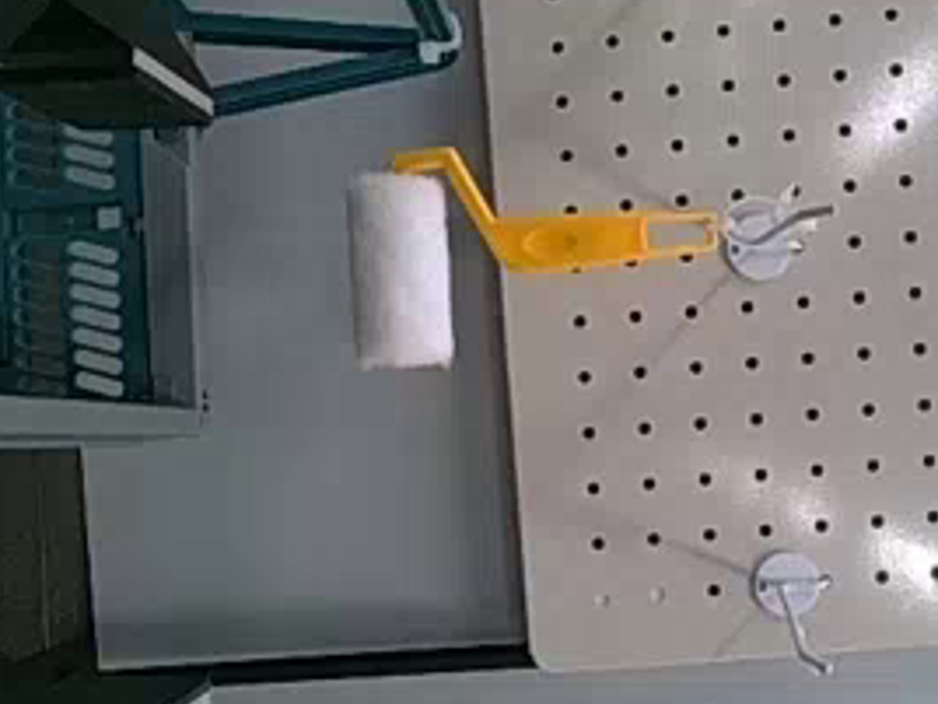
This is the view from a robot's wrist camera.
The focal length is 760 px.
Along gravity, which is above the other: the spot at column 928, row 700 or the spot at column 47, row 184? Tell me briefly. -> The one that's higher is the spot at column 47, row 184.
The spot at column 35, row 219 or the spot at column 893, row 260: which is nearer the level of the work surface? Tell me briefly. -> The one that's lower is the spot at column 893, row 260.
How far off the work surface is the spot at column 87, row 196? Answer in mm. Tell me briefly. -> The spot at column 87, row 196 is 132mm above the work surface.
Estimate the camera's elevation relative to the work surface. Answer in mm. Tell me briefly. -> The camera is 424mm above the work surface.
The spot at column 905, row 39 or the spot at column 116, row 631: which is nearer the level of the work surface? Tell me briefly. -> The one that's lower is the spot at column 116, row 631.
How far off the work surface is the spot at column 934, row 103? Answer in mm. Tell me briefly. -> Relative to the work surface, the height of the spot at column 934, row 103 is 35mm.
